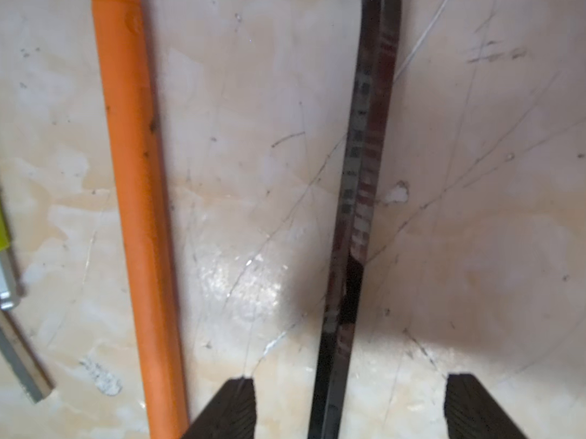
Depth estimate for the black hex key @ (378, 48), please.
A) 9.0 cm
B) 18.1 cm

A

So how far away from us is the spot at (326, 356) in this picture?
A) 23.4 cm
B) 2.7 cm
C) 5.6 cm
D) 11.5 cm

D

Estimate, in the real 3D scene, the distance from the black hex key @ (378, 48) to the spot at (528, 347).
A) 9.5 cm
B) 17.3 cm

A

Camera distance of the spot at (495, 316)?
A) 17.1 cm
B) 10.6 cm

B

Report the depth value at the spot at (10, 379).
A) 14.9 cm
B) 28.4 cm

A

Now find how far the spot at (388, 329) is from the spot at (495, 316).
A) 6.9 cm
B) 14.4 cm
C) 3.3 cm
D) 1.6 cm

C

